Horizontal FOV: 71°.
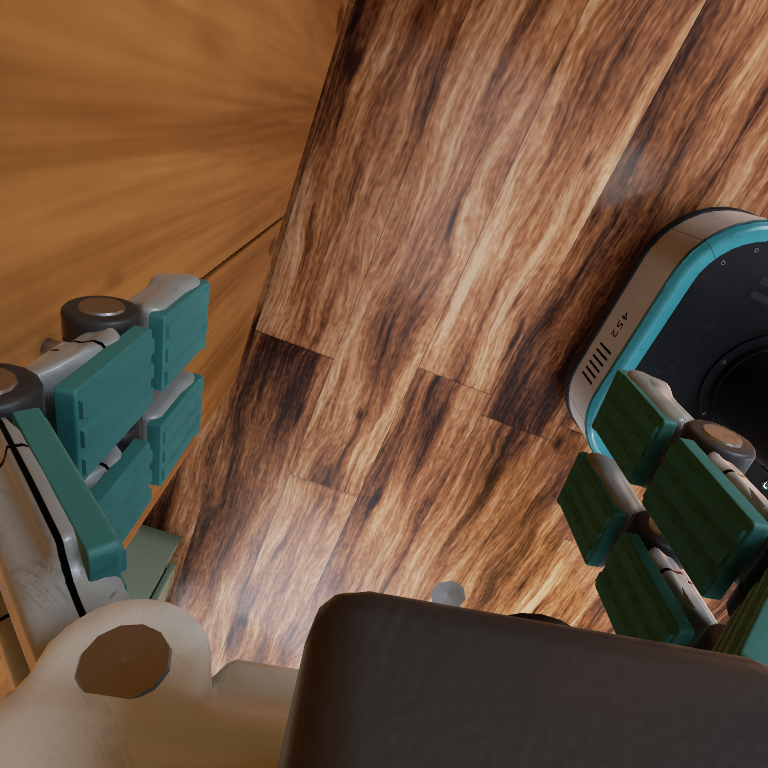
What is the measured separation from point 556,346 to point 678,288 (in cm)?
28.3

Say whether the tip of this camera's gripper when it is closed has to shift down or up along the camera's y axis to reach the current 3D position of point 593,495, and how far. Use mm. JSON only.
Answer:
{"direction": "down", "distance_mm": 23}

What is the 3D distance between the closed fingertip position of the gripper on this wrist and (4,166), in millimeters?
171

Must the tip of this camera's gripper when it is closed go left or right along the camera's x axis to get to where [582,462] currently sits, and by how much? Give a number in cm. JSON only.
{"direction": "right", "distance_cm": 5.4}

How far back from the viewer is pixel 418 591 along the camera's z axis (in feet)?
4.449

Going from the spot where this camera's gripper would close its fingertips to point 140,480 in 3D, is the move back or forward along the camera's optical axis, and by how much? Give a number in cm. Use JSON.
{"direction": "back", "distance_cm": 2.9}

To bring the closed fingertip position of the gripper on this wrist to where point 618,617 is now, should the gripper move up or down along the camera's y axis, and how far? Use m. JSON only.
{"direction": "down", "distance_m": 0.047}

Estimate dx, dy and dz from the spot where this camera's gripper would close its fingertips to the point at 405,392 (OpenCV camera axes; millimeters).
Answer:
(40, 11, 963)

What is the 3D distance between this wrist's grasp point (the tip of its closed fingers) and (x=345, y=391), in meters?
0.970

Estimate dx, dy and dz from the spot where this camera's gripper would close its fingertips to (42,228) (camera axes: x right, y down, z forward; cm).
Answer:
(-15.1, -7.4, 8.1)

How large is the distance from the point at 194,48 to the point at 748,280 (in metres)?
0.808

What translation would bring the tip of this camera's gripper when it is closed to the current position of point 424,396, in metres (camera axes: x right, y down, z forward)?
(0.080, 0.019, 0.966)

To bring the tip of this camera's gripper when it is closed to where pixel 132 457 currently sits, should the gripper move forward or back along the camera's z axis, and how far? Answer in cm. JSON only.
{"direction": "back", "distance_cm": 3.4}

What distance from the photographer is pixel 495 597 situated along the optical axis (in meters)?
1.357

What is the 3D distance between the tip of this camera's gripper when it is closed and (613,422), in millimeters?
58

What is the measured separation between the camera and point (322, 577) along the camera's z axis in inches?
52.97

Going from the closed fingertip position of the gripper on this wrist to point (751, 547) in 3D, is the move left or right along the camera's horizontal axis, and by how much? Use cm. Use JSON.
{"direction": "right", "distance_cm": 6.1}

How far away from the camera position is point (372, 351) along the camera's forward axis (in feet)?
3.528

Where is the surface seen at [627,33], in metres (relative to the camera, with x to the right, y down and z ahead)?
(0.377, -0.543, 0.831)

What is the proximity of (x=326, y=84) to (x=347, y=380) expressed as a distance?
534 mm
